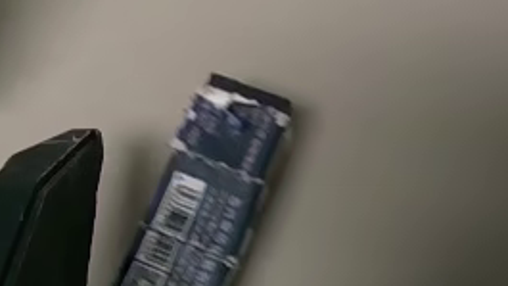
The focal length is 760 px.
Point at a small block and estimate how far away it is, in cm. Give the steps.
Position in the image: (200, 210)
Endpoints: (156, 194), (254, 234)
Span in pixels = √((254 - 156)² + (234 - 194)²) = 106 px
Physical span ≈ 1.7 cm
Depth = focal length × physical span / span in pixels = 760 × 1.7 / 106 = 12.2 cm
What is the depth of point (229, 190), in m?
0.120
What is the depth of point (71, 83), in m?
0.141
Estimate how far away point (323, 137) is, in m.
0.136
